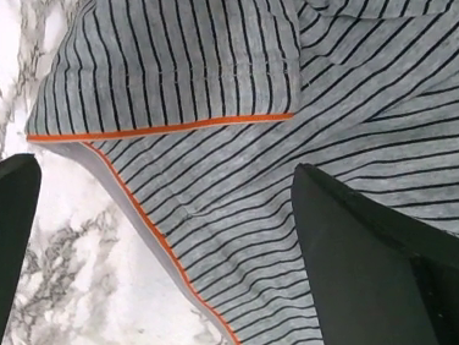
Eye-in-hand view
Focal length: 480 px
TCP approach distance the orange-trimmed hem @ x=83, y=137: 54 millimeters
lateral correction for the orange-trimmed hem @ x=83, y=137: left 36 millimeters
